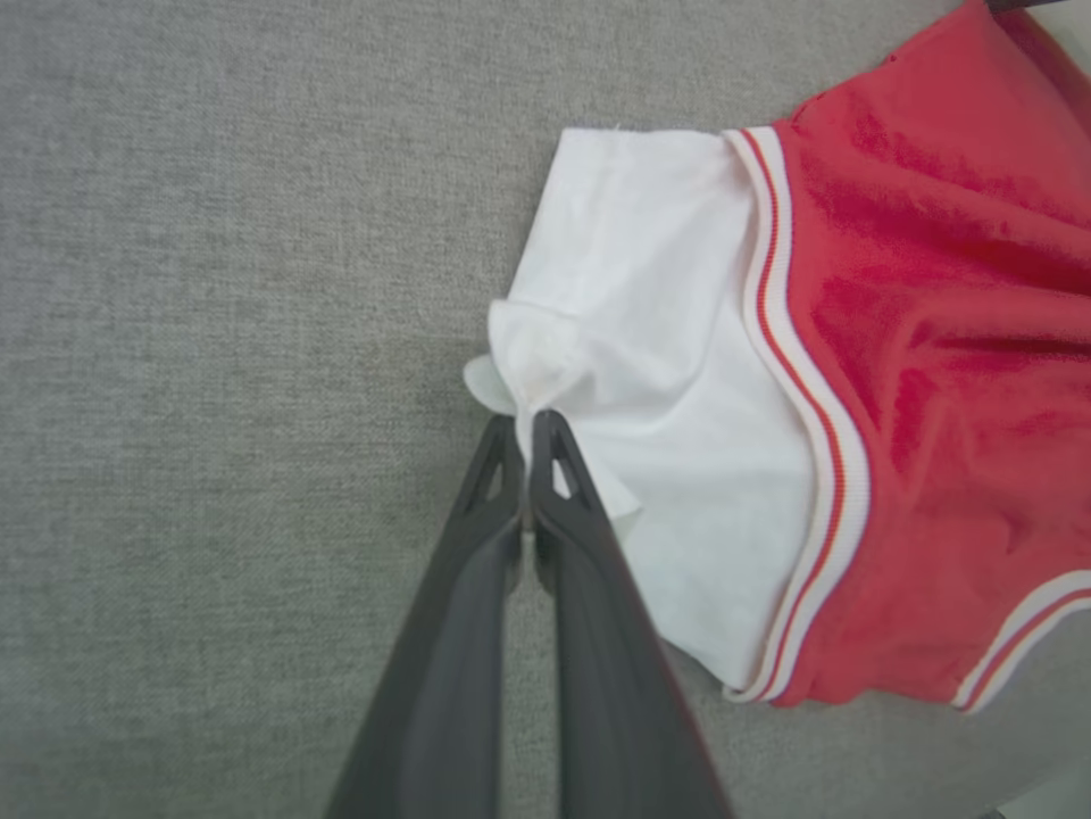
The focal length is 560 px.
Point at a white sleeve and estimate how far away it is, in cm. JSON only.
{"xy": [644, 342], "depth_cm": 14.2}
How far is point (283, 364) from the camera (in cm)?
12.0
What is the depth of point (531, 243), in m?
0.139
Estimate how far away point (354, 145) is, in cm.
13.2
